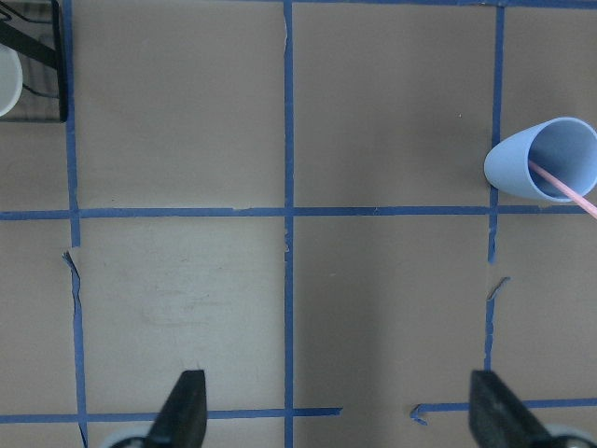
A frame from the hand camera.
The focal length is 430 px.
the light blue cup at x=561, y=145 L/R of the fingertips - right
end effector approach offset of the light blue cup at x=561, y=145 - 0.31 metres
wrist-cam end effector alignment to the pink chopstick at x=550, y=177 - 0.24 metres to the right / 0.07 metres up
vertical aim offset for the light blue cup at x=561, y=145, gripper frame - 0.11 metres up
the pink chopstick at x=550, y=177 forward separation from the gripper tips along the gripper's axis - 0.29 metres
